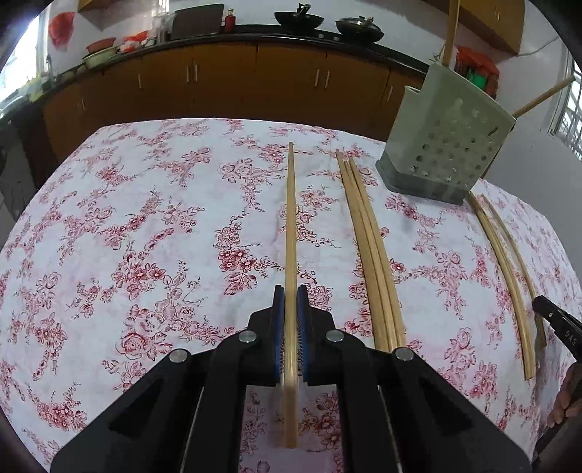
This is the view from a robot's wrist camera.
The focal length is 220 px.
**Question:** Distance of point (460, 296) from the lens (cm)? Format: JSON
**Answer:** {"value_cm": 14.5}

**Question:** Distance of point (344, 224) from the lens (cm)? Format: JSON
**Answer:** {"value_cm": 17.9}

**Question:** Distance of point (109, 337) from the lens (cm)? Format: JSON
**Answer:** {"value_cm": 9.4}

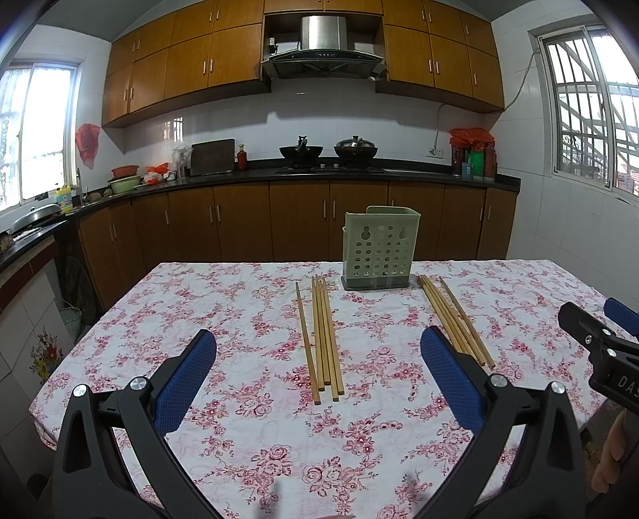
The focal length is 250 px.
**Question:** Distance of point (383, 244) from the lens (cm)? Format: JSON
**Answer:** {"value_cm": 42.2}

**Question:** Distance of point (270, 324) from the lens (cm)? Format: JSON
**Answer:** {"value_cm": 35.9}

**Question:** Distance of point (440, 319) from the lens (cm)? Format: JSON
**Answer:** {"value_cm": 35.8}

